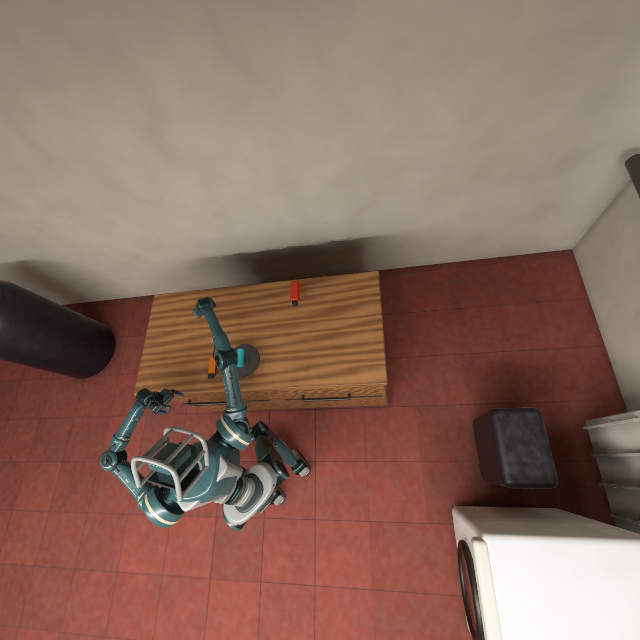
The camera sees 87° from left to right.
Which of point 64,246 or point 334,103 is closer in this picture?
point 334,103

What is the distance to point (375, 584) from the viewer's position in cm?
199.7

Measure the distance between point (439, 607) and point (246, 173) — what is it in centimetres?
264.1

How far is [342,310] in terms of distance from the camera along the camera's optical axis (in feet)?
5.851

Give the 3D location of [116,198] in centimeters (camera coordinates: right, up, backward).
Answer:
(-121.1, 72.3, -200.7)

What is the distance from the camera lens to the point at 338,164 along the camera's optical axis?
5.840 ft

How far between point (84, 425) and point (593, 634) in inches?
131.48

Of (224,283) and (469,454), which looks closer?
(469,454)

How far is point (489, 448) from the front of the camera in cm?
181.9

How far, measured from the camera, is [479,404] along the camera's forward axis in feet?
7.356

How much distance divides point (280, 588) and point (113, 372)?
214.9cm

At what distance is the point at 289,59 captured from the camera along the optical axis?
4.305ft

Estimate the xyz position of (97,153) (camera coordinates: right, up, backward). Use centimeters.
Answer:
(-112.9, 84.5, -171.2)

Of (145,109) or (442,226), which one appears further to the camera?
(442,226)

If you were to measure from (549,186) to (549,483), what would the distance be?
1586 mm

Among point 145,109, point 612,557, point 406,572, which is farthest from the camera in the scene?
point 406,572

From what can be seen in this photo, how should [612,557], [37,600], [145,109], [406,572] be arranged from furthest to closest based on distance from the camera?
[37,600], [406,572], [145,109], [612,557]

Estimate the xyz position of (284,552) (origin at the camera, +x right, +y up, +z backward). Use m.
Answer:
(-0.227, -1.487, -2.158)

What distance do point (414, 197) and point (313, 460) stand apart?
72.14 inches

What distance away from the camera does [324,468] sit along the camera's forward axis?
7.530ft

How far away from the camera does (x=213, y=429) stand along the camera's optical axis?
8.410ft

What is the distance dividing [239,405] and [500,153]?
1777mm

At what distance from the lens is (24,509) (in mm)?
2642
